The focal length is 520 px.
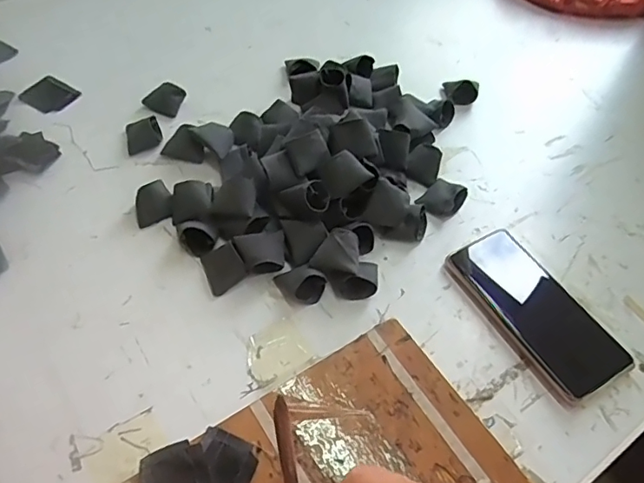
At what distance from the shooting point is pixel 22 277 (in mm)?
454

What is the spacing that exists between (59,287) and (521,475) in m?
0.401

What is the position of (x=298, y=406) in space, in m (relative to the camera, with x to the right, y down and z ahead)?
(-0.018, 0.124, 0.387)

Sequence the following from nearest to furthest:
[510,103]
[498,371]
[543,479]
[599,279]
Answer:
[543,479]
[498,371]
[599,279]
[510,103]

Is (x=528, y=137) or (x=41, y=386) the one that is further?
(x=528, y=137)

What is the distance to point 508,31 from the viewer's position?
721mm

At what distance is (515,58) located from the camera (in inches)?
27.27

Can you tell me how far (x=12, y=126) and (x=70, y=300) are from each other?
9.21 inches

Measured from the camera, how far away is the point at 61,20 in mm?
690

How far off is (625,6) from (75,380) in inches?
32.46

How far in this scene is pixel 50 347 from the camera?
1.371 ft

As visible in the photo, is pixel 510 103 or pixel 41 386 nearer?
pixel 41 386

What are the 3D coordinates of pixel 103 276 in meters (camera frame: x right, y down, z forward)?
(-0.194, 0.031, 0.459)

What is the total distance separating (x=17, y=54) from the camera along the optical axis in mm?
638

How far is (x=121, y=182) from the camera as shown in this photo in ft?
1.734

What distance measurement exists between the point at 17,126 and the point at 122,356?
0.306 metres

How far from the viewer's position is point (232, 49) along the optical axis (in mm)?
673

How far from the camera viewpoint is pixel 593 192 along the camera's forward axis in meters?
0.548

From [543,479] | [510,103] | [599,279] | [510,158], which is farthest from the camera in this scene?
[510,103]

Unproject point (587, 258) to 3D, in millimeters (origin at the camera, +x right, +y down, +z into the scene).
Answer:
(255, 16, 496)

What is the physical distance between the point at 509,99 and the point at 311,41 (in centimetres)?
27.2

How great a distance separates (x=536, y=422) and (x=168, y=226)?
14.27 inches
